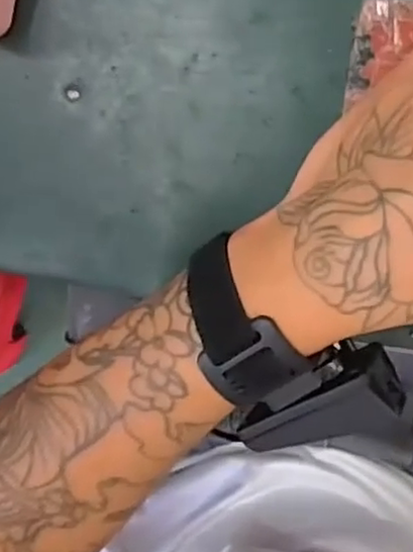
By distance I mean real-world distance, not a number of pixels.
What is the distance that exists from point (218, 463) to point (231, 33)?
0.29m

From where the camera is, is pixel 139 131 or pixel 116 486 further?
pixel 139 131

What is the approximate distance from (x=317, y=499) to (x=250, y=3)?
1.002ft

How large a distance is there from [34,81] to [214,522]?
0.29m

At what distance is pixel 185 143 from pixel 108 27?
0.07 meters

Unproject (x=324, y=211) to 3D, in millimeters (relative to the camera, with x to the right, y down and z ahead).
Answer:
(45, -24, 250)

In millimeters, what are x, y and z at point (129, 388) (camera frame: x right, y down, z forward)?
(-29, 43, 283)

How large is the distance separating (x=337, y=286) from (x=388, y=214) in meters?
0.03

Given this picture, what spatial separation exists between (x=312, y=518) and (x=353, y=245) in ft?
0.84

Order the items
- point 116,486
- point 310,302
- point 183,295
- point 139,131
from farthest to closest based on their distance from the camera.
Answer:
point 139,131
point 116,486
point 183,295
point 310,302

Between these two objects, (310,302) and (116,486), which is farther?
(116,486)

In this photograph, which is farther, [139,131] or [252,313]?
[139,131]

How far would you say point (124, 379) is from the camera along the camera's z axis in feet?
0.93

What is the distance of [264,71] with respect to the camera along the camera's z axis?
31.9 centimetres

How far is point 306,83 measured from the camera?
0.32 metres

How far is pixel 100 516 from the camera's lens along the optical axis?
0.31 m

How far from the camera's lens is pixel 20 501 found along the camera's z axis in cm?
30.5

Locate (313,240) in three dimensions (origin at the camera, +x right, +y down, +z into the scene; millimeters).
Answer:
(41, -14, 249)

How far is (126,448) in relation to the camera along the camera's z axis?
0.29m

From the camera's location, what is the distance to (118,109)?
336 millimetres

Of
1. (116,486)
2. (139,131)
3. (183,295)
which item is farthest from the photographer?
(139,131)

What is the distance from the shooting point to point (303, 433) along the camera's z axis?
11.63 inches

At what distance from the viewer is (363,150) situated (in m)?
0.25
